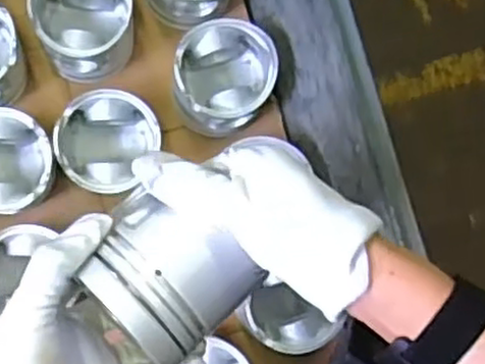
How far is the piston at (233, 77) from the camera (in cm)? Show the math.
Edge pixels: (224, 17), (224, 137)
True size ≈ 11.6 cm
Size in pixels = 137 − 17 = 120 px
Focal length ≈ 730 px
Depth = focal length × true size / size in pixels = 730 × 11.6 / 120 = 70.6 cm
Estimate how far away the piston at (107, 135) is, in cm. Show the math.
Edge pixels: (53, 142), (162, 142)
True size ≈ 10.3 cm
Size in pixels = 162 − 53 = 109 px
Depth = focal length × true size / size in pixels = 730 × 10.3 / 109 = 69.0 cm
